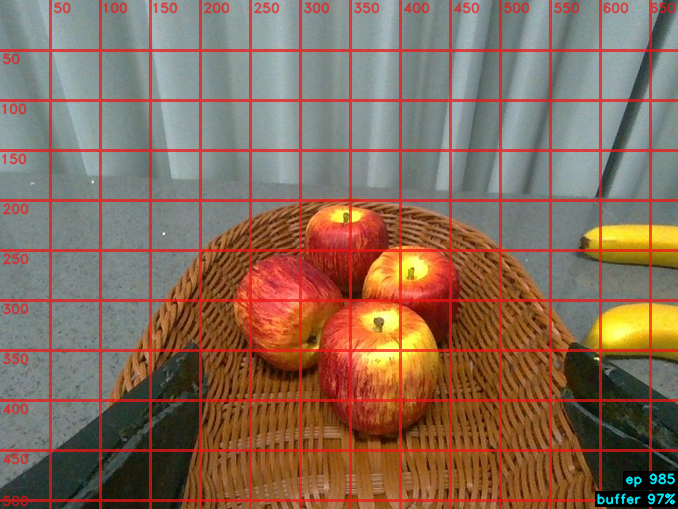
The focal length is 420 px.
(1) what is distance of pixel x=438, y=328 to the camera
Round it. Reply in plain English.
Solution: The depth is 29 cm.
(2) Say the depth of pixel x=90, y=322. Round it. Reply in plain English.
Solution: It's 35 cm away.
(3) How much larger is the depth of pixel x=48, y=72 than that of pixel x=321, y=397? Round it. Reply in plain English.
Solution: 33 cm, approximately.
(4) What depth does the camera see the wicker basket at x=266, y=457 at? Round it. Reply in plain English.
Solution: Depth: 24 cm.
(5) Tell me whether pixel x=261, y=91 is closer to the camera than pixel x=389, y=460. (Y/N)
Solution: N
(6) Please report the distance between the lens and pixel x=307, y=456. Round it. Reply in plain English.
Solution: Around 24 cm.
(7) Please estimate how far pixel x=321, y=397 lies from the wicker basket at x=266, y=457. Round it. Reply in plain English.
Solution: That's roughly 5 cm.
